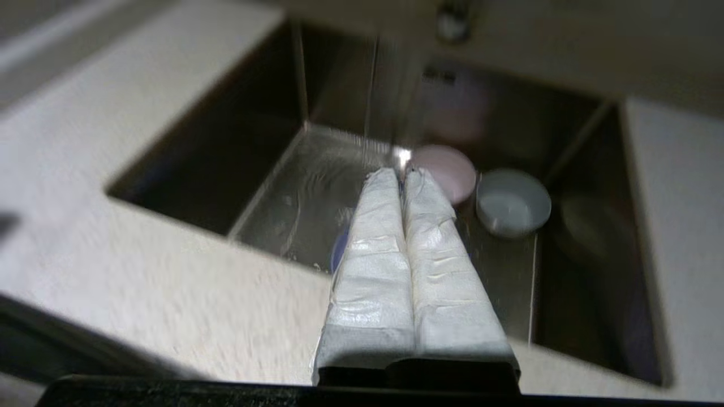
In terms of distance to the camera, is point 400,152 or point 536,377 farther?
point 400,152

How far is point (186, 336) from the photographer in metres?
0.261

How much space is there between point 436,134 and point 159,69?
1.427ft

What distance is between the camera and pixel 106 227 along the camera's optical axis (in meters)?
0.313

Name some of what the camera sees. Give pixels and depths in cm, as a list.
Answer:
- pink bowl [450,170]: 65.1 cm

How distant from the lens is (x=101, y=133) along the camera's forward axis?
15.21 inches

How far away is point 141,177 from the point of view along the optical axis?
0.385 meters

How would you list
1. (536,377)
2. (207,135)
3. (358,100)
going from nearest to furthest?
(536,377) → (207,135) → (358,100)

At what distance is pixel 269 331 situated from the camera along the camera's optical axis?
265 mm

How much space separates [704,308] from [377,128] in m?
0.515

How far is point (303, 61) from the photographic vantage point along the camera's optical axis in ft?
2.076

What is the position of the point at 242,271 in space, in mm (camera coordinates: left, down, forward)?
(99, 54, 294)

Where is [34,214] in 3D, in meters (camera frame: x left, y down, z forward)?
(0.292, 0.009, 0.318)

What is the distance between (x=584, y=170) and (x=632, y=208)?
0.151 meters

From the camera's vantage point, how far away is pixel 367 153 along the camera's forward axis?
70.6 cm

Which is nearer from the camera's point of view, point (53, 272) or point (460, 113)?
point (53, 272)

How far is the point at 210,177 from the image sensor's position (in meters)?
0.499

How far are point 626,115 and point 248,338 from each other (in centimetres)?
52.6
